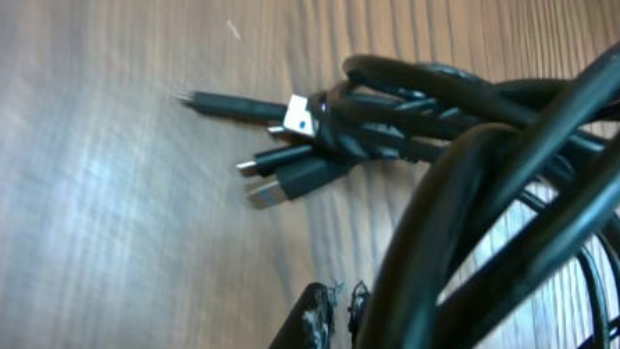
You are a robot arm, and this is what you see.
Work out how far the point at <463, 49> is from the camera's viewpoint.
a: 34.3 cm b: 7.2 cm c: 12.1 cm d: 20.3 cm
d
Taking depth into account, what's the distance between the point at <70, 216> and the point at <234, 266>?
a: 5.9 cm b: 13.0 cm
a
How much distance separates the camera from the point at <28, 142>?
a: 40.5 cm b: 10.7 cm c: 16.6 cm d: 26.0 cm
c
